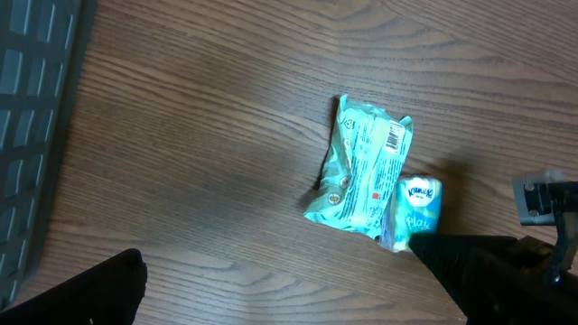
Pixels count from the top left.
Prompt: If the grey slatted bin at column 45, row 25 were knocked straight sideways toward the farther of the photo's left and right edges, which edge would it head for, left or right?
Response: Right

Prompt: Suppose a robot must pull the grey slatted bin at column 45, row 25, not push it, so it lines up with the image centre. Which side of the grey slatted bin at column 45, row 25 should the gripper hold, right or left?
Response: Right

